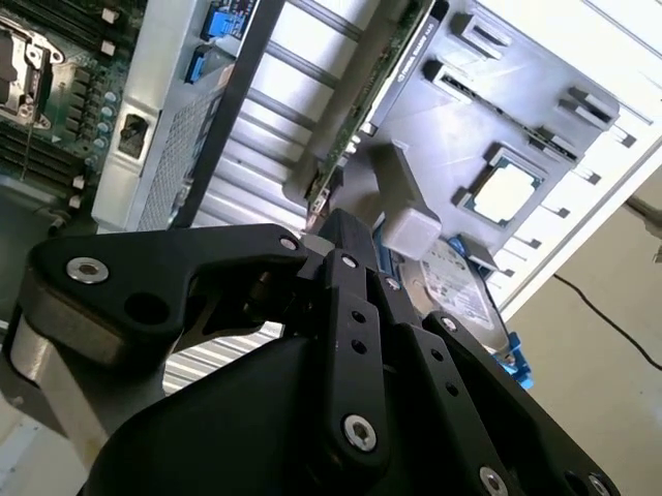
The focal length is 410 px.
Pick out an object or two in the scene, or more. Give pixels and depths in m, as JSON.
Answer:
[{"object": "gpu", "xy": [357, 128], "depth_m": 0.274}]

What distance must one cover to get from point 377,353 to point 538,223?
1.223ft

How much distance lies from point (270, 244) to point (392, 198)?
0.579 ft

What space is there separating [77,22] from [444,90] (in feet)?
0.91

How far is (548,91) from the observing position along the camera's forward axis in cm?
32.8

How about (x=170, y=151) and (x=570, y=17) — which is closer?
(x=170, y=151)

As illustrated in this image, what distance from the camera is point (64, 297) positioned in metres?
0.06

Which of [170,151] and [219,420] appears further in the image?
[170,151]

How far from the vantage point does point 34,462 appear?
3.533ft

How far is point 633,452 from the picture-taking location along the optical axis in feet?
6.76

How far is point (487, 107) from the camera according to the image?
0.34 meters

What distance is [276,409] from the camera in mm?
69

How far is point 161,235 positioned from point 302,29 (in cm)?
27.7

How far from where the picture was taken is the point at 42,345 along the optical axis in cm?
6.7

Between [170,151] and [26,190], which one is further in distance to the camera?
[26,190]

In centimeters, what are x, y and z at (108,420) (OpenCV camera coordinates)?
(-3.3, 2.6, 6.0)

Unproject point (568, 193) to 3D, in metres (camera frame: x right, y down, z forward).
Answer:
(0.224, -0.050, 0.380)

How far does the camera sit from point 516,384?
101 mm
